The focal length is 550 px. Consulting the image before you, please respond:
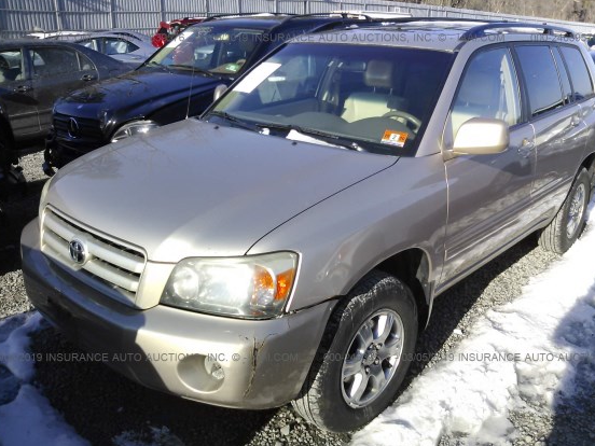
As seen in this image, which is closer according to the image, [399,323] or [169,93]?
[399,323]

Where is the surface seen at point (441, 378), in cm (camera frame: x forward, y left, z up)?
(313, -82, -89)

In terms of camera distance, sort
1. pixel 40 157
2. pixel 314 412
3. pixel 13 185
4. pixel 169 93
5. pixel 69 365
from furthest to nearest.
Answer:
pixel 40 157 → pixel 169 93 → pixel 13 185 → pixel 69 365 → pixel 314 412

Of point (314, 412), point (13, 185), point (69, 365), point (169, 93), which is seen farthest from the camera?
point (169, 93)

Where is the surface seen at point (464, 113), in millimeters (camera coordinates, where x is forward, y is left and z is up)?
(3149, -958, 629)

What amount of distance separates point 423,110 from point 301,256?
1.28m

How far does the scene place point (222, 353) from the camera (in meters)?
2.11

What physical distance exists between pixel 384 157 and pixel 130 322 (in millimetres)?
1438

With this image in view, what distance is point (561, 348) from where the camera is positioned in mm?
3443

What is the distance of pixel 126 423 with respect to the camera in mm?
2770

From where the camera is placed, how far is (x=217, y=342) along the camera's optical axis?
2.11 metres

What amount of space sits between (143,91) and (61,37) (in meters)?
7.82

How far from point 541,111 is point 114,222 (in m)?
3.04

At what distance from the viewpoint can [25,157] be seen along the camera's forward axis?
25.0 feet

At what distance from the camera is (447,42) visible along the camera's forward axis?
328cm

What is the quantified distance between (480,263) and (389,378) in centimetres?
113

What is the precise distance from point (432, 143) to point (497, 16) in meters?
34.1

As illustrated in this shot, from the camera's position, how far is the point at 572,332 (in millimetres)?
3637

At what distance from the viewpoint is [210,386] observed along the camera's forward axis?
2212 millimetres

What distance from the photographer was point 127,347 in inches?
89.5

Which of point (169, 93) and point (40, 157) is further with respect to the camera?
point (40, 157)

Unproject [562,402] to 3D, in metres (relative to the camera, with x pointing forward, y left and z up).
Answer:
(2.98, -1.46, -0.99)

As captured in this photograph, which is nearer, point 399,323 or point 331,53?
point 399,323
